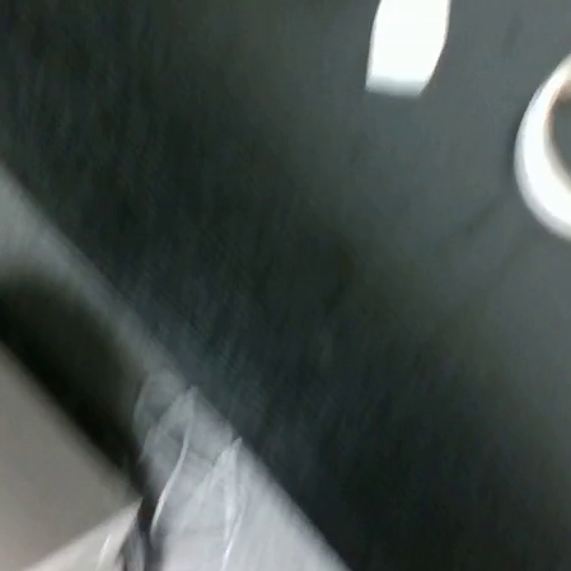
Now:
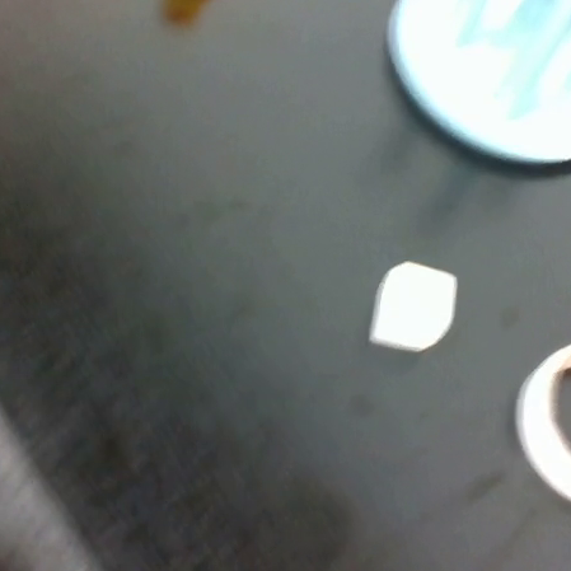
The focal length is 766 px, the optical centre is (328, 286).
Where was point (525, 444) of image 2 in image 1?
[525, 174]
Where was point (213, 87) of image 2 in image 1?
out of view
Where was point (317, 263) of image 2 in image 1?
out of view
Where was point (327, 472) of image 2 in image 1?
[330, 217]
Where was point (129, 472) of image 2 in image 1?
[146, 230]
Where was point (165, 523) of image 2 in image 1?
[186, 273]
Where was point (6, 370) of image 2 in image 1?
[13, 142]
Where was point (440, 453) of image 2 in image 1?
[438, 190]
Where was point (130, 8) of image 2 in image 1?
out of view
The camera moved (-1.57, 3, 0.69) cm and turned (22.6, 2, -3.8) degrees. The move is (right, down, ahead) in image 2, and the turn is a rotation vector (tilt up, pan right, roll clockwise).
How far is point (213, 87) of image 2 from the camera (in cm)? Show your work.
Match in image 1: out of view, so can't triangulate
Depth ≈ 49.2 cm
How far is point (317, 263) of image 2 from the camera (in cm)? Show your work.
Match in image 1: out of view, so can't triangulate
Depth ≈ 44.9 cm
